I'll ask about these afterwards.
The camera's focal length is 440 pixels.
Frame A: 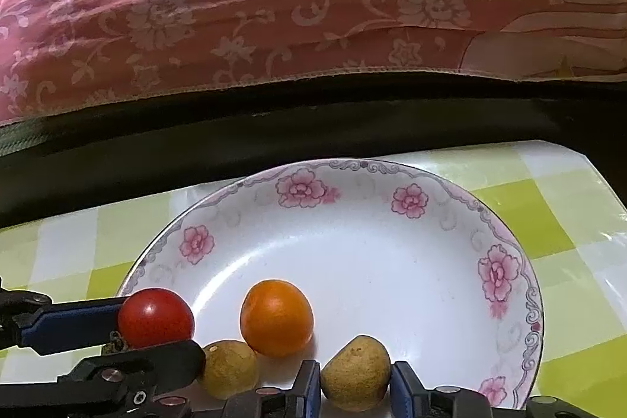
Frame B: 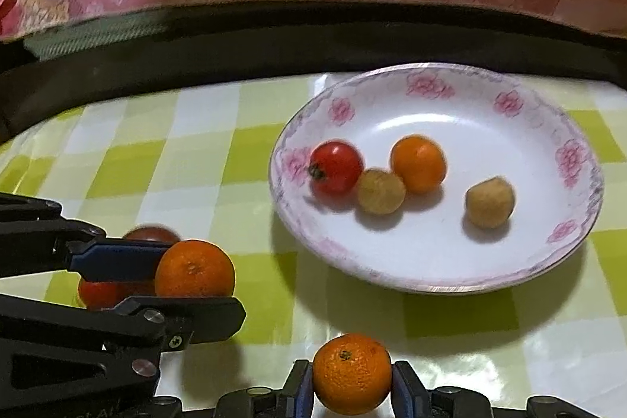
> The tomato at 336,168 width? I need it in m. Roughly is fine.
0.03 m
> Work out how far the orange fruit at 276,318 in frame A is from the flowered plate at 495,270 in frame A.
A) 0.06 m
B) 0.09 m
B
